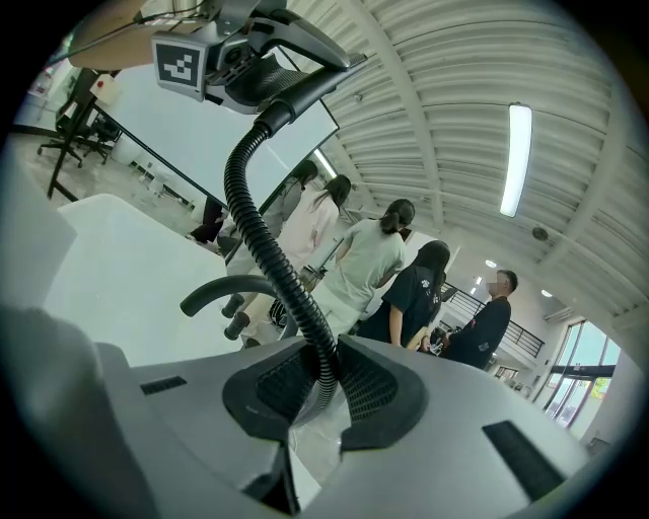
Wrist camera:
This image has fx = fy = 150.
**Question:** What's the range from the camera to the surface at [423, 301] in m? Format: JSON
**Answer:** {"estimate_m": 0.77}

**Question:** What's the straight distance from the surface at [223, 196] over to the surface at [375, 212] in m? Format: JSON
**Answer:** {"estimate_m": 3.38}

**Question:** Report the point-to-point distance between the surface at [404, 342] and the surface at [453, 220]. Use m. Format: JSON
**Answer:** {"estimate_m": 2.45}

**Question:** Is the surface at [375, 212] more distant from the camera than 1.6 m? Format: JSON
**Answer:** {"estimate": true}

